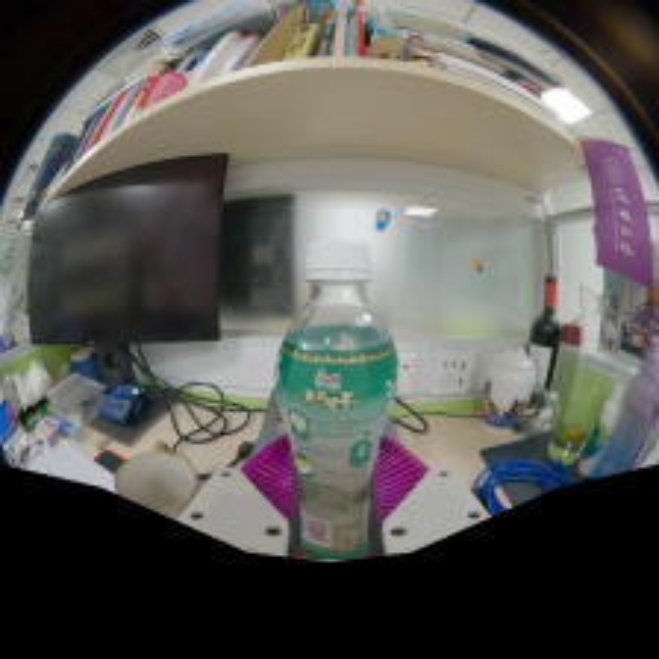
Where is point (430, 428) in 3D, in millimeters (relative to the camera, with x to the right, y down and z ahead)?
(178, 176, 406)

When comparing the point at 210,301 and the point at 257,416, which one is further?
the point at 257,416

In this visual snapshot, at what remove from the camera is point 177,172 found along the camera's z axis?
1.020ft

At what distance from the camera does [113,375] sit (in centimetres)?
39.5

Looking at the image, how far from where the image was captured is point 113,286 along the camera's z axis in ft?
1.046

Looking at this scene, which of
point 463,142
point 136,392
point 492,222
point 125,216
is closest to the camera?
point 463,142

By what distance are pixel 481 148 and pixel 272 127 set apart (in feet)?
1.047

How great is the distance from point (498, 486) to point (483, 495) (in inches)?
1.39

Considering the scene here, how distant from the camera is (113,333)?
33.6 centimetres

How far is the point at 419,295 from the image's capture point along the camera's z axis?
1.443ft

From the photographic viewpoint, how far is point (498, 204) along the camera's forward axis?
0.376m

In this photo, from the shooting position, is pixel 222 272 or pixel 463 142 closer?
pixel 463 142

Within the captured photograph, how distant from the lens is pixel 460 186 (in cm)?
37.7

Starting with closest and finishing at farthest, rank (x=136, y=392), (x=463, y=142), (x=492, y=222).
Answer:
(x=463, y=142) → (x=136, y=392) → (x=492, y=222)

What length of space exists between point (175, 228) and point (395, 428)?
0.500 meters

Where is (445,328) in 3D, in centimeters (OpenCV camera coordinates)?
(21.5, -0.1, 44.8)

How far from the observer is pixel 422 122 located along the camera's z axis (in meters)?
0.242

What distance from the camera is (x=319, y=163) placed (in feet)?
1.259

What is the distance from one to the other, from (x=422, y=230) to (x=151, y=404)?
0.612 metres

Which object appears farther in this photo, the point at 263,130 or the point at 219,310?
the point at 219,310

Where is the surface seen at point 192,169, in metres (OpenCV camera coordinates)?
(-0.228, -0.264, 0.318)

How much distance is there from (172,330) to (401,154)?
0.488 meters

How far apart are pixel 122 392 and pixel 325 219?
1.660 feet
